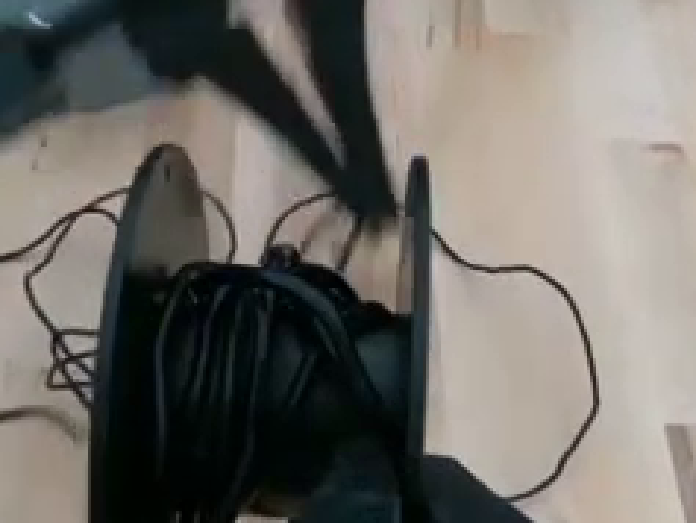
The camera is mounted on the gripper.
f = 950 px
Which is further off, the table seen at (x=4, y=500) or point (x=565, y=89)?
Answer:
point (x=565, y=89)
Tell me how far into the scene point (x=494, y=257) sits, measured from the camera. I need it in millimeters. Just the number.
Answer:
428
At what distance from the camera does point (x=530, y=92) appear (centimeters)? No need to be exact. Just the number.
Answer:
49
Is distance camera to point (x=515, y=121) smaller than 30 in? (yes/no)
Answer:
Yes.
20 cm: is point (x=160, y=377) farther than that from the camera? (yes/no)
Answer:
No.
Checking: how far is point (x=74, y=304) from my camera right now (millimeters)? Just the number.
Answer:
389
